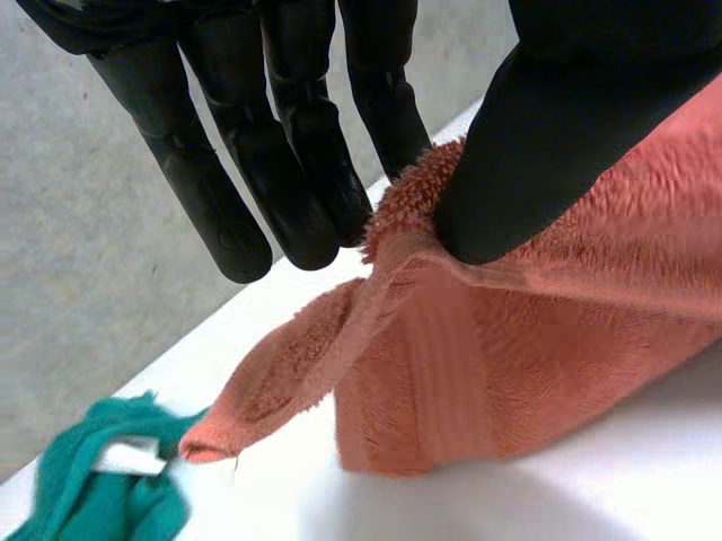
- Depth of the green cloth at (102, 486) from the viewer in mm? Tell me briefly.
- Close to 278 mm.
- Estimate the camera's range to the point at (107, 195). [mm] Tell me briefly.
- Roughly 566 mm.
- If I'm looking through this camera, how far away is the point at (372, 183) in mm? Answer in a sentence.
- I'd estimate 752 mm.
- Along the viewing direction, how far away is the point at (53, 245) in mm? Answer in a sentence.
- The camera is 543 mm from the point at (53, 245).
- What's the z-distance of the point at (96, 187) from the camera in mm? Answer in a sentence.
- That's 559 mm.
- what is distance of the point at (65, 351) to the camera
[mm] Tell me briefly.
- 559 mm.
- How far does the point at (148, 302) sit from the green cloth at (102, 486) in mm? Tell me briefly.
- Approximately 359 mm.
